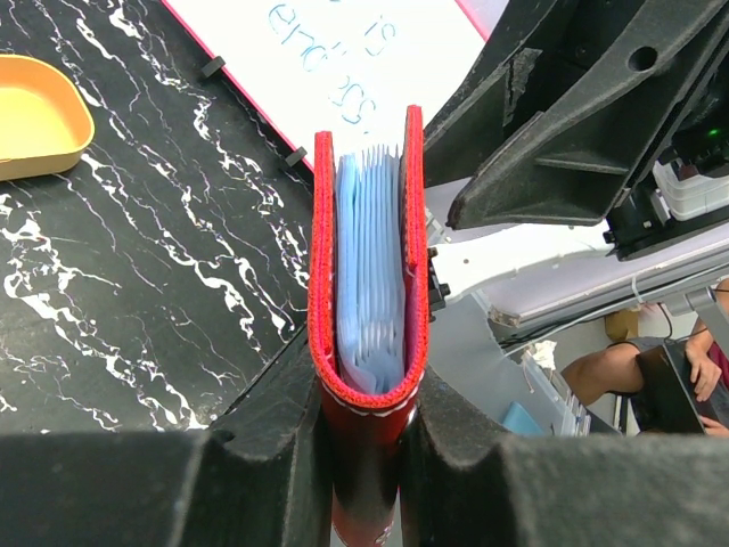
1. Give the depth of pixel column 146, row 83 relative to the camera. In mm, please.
about 582 millimeters
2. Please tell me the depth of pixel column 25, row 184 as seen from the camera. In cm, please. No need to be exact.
about 45 centimeters
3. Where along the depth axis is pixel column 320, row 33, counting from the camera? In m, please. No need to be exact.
about 0.65 meters
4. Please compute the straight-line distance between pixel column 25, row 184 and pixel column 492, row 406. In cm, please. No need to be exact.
about 69 centimeters
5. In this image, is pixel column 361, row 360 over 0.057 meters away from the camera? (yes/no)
yes
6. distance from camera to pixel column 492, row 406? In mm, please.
about 795 millimeters
